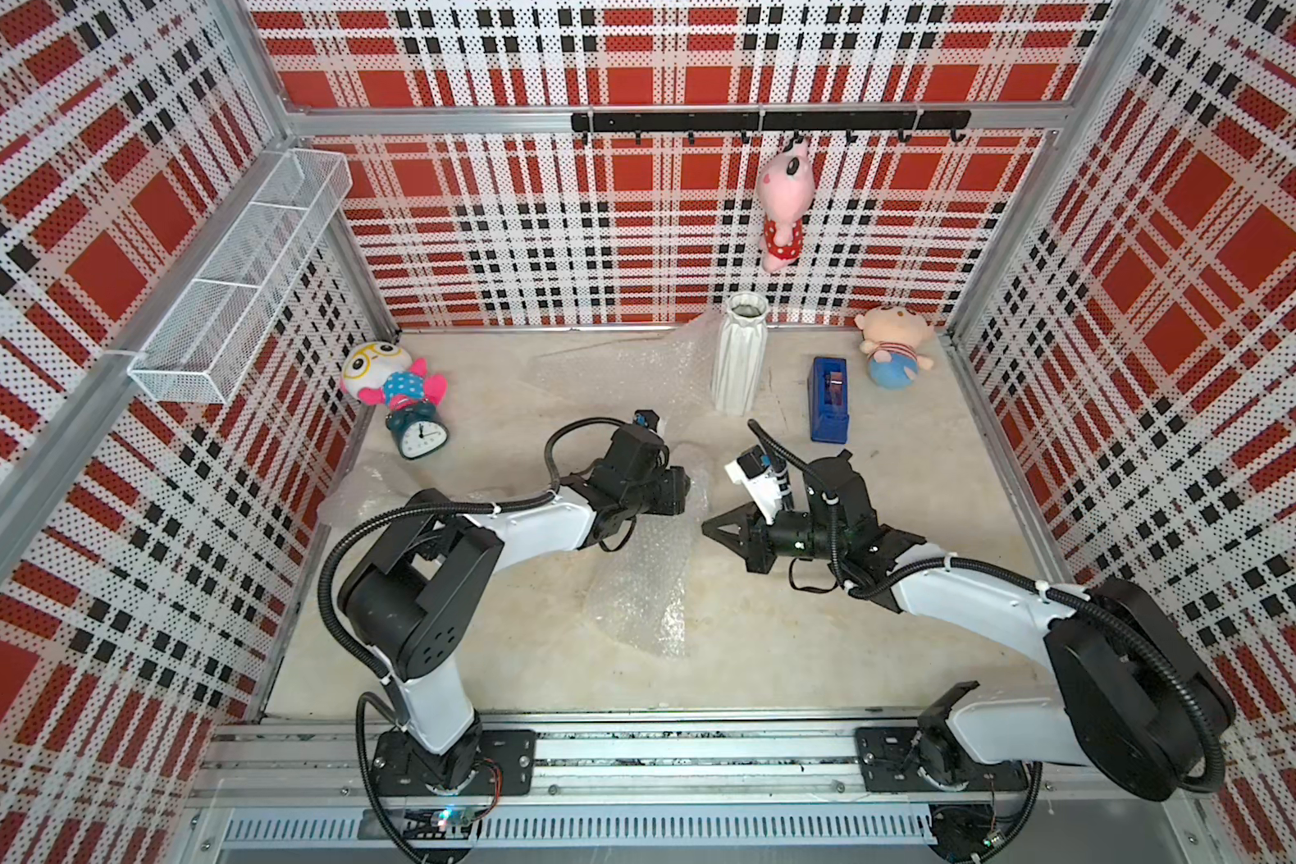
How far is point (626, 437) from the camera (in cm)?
73.5
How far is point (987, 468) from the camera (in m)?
1.039
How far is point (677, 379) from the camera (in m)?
1.092
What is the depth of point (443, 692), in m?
0.582
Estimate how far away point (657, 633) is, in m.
0.812
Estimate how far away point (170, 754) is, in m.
0.704
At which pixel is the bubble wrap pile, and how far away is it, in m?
(669, 375), 1.101 m
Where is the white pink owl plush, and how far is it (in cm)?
(378, 373), 107.9 cm
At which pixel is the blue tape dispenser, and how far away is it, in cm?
(830, 420), 102.2 cm
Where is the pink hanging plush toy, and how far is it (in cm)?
(784, 209), 93.9 cm
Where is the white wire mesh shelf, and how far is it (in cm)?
(220, 319), 72.9 cm
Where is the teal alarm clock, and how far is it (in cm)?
(418, 430), 101.6 cm
